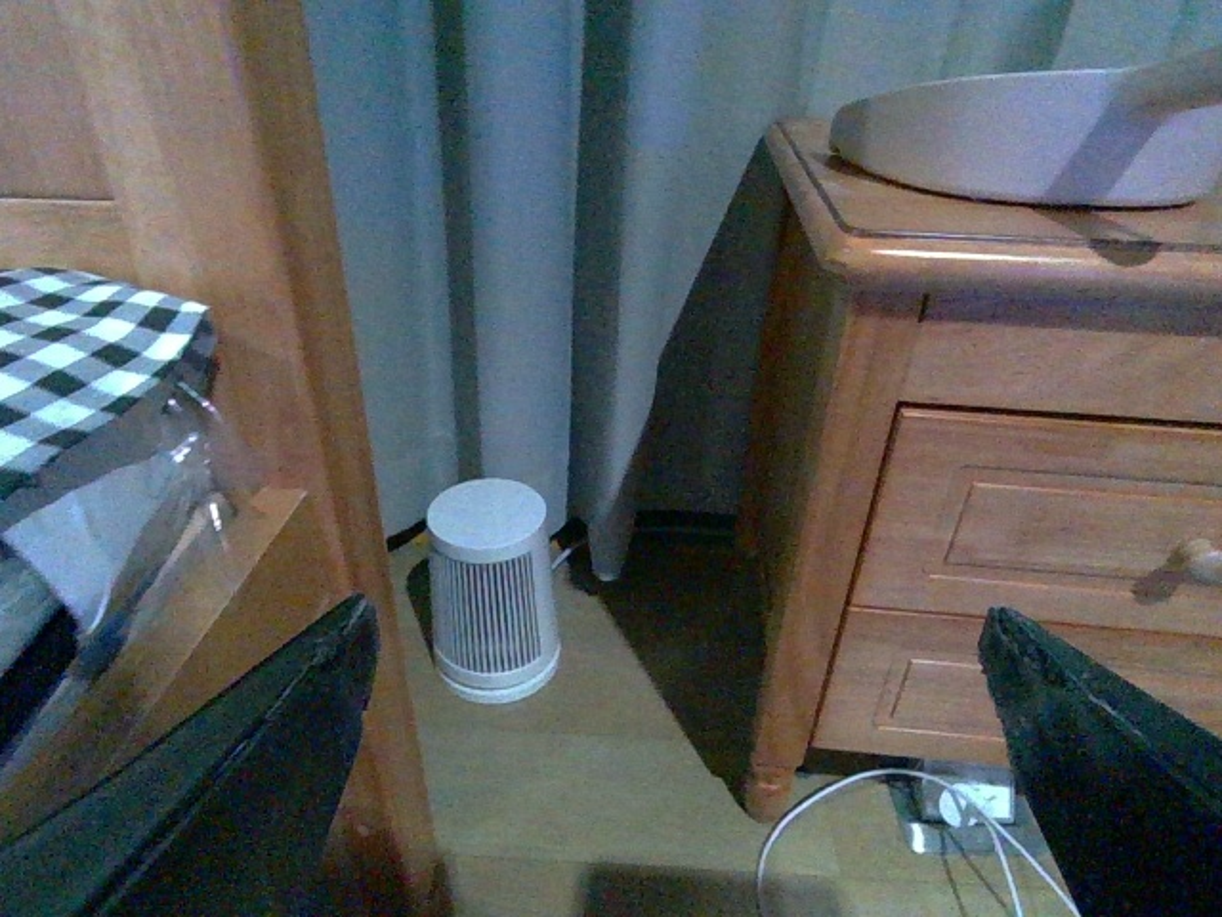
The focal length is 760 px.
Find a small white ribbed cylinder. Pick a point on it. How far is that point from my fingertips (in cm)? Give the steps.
Where the fingertips would meet: at (676, 629), depth ≈ 10.2 cm
Small white ribbed cylinder: at (491, 589), depth ≈ 72.2 cm
Forward = object depth - fingertip depth = 72.2 - 10.2 = 62.0 cm
Right of the fingertips ≈ -12.1 cm
Down from the fingertips ≈ 9.3 cm
Total distance = √(forward² + right² + down²) = √(62.0² + (-12.1)² + 9.3²) = 63.9 cm
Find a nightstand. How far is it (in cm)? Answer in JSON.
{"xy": [993, 362], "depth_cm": 39.0}
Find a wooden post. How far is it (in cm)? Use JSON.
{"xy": [316, 285], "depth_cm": 33.3}
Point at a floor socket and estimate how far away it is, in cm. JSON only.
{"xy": [963, 799], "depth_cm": 65.0}
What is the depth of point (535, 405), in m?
0.761
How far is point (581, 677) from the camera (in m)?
0.812
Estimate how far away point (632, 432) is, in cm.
79.8
